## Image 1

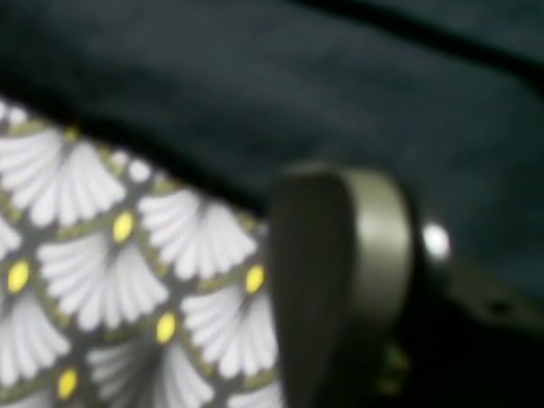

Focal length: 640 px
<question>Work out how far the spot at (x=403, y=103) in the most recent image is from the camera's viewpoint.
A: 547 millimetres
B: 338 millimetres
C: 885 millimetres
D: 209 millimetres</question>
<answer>D</answer>
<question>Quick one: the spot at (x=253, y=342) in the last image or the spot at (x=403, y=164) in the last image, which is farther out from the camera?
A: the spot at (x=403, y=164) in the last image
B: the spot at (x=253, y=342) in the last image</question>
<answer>A</answer>
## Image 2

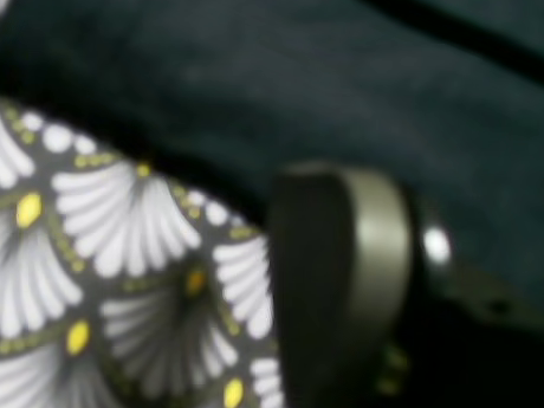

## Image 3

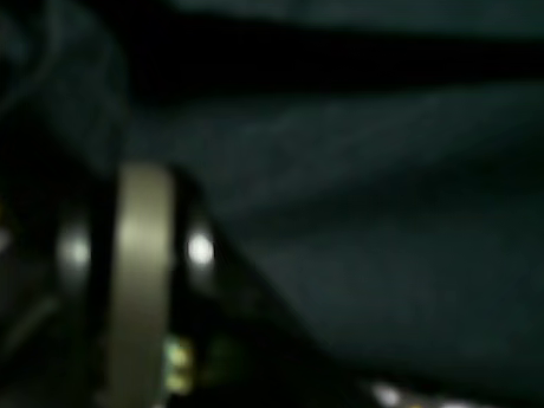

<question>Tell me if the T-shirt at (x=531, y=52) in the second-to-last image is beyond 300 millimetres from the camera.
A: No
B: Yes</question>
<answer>A</answer>
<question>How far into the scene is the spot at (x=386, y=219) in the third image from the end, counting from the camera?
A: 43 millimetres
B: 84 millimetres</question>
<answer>B</answer>
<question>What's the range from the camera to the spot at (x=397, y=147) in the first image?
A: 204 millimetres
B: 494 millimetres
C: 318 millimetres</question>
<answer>A</answer>
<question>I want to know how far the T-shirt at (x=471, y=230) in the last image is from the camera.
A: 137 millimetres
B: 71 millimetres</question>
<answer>A</answer>
